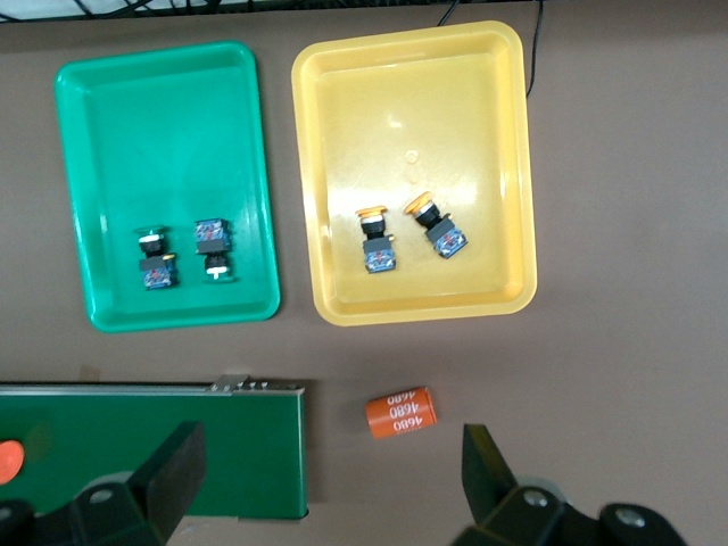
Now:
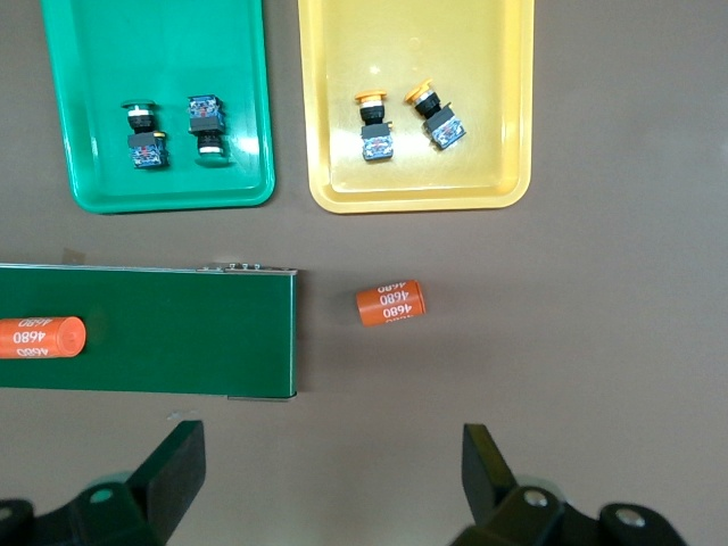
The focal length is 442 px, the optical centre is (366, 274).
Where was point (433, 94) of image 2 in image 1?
[433, 207]
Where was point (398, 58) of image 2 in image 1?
[397, 172]
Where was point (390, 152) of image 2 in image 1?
[393, 264]
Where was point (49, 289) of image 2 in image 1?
[64, 414]
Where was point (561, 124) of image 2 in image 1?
[565, 226]
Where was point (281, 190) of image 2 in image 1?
[287, 302]
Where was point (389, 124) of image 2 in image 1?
[390, 237]
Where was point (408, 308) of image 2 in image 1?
[419, 420]
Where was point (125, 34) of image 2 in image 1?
[137, 164]
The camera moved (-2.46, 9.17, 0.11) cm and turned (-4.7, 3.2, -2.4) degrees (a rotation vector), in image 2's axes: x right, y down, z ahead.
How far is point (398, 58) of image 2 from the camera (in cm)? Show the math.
In image 1: (397, 172)
Lens distortion: small
With the camera's turn undone = (397, 172) rotated by (4.7, -3.2, 2.4) degrees = (378, 134)
Disparity in y = 134 − 58 = 76 px
Pixels from centre = 134 − 274 = -140 px
Depth = (focal length × move down − pixels from centre × move ahead) ÷ disparity = (442 × 9.17 − (-140) × 0.11) ÷ 76 = (4053.14 − (-15.4)) ÷ 76 = 4068.54 ÷ 76 = 53.5 cm
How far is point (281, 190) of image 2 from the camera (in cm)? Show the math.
In image 1: (287, 302)
Lens distortion: small
With the camera's turn undone = (287, 302) rotated by (4.7, -3.2, 2.4) degrees = (261, 262)
Disparity in y = 262 − 190 = 72 px
Pixels from centre = 262 − 274 = -12 px
Depth = (focal length × move down − pixels from centre × move ahead) ÷ disparity = (442 × 9.17 − (-12) × 0.11) ÷ 72 = (4053.14 − (-1.32)) ÷ 72 = 4054.46 ÷ 72 = 56.3 cm
